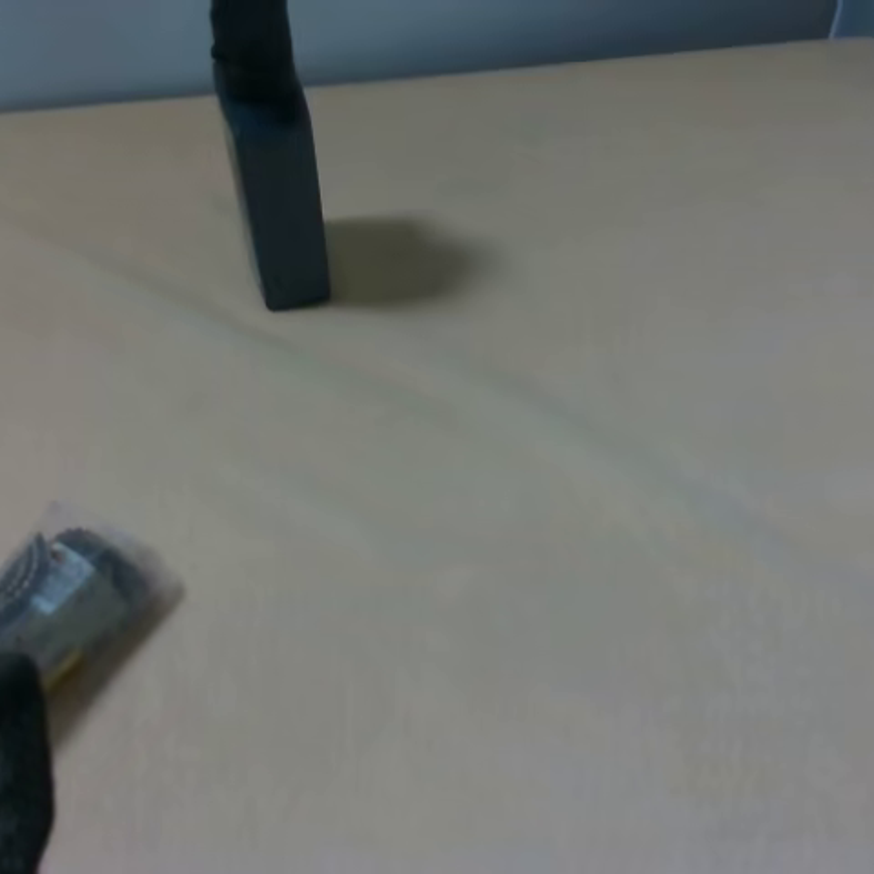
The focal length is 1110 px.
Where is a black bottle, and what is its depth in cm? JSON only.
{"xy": [272, 164], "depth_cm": 47.7}
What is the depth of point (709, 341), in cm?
52.6
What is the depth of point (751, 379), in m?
0.510
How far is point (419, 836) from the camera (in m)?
0.377
